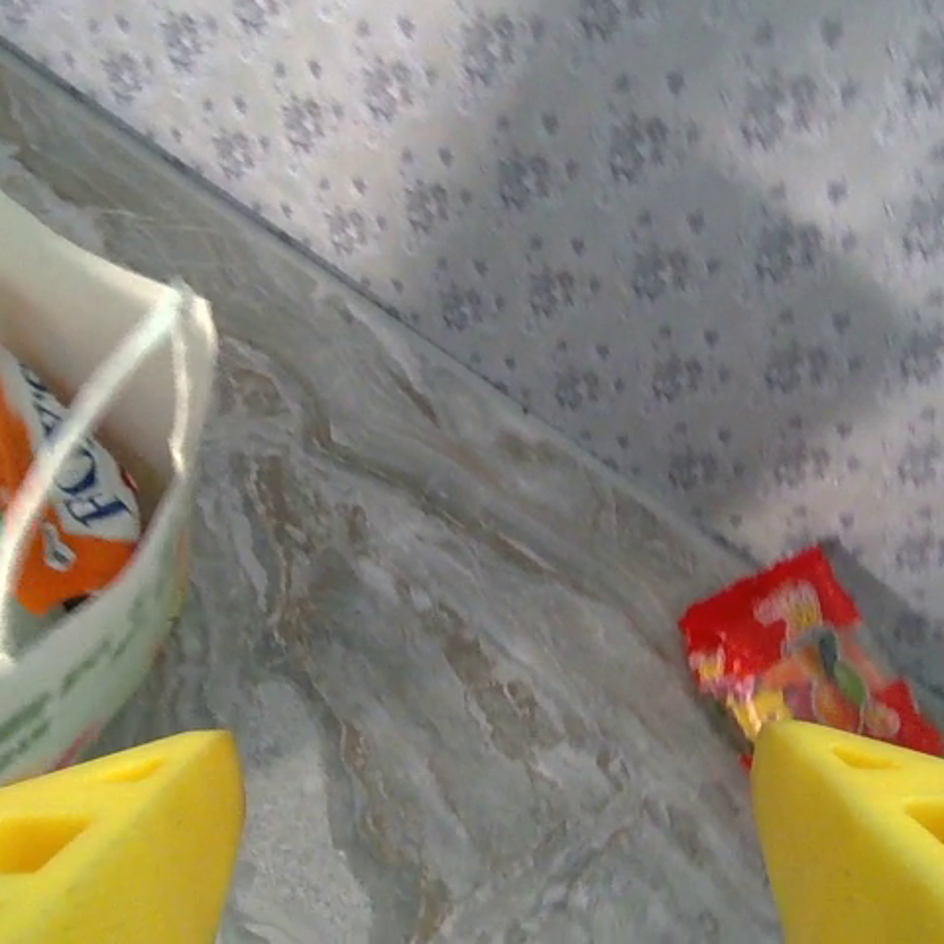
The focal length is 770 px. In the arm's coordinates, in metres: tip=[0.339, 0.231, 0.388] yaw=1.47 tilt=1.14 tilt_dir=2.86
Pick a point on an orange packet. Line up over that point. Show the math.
Orange packet: pixel (8, 413)
Spot straight below the gripper: below the picture
Offset right in the picture ≈ -0.126 m
Offset up in the picture ≈ 0.162 m
Picture right, in the arm's axes = (cos(yaw), sin(yaw)) = (cos(1.47), sin(1.47)) = (0.101, 0.995)
Picture up, in the arm's axes = (-sin(yaw), cos(yaw)) = (-0.995, 0.101)
Move = offset right × picture right + offset up × picture up = -0.126 × (0.101, 0.995) + 0.162 × (-0.995, 0.101) = (-0.174, -0.109) m
Goal = tip + move = (0.339, 0.231) + (-0.174, -0.109) = (0.165, 0.122) m
Distance to move = √((-0.174)² + (-0.109)²) = 0.205 m
Lined up before the move (within 0.02 m)? 0.205 ≥ 0.02, so no
